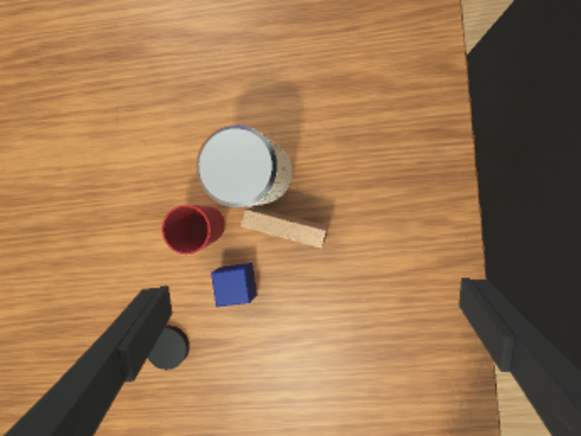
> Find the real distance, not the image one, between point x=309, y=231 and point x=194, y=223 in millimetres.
147 mm
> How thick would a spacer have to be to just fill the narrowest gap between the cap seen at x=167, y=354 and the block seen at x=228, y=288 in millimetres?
65 mm
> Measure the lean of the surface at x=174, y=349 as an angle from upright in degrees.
89°
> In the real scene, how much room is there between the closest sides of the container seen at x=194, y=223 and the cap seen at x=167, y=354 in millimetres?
104 mm
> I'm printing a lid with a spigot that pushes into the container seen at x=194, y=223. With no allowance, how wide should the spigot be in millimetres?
47 mm
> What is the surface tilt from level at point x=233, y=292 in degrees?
0°
